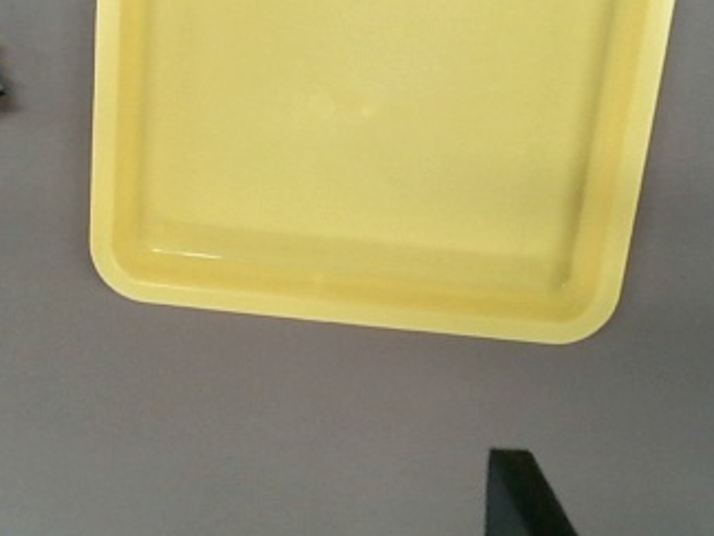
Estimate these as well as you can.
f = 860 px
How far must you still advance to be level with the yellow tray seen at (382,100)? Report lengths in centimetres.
Looks like 37.9 centimeters.
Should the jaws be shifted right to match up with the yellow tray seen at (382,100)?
Yes
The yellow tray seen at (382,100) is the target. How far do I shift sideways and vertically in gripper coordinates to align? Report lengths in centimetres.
Shift 6.4 centimeters right and 5.2 centimeters up.
